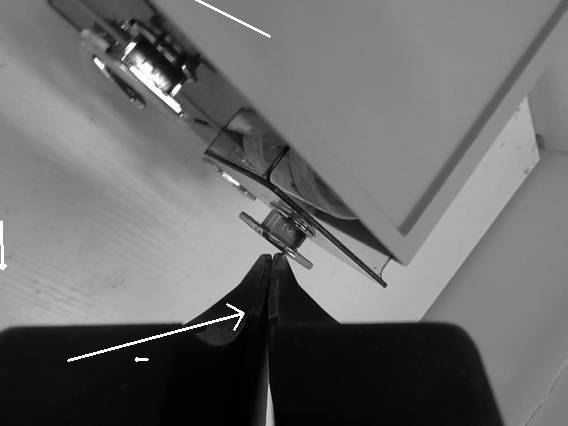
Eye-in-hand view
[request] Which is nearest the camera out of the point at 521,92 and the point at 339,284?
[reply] the point at 521,92
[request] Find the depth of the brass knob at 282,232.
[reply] around 15.7 centimetres
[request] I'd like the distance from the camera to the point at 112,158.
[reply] around 21.3 centimetres
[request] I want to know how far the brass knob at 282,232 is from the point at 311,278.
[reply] around 18.4 centimetres
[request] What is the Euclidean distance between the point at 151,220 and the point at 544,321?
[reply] around 42.8 centimetres
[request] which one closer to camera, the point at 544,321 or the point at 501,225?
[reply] the point at 544,321
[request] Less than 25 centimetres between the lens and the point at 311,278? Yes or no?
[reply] no
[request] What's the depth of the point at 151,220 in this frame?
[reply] around 23.7 centimetres
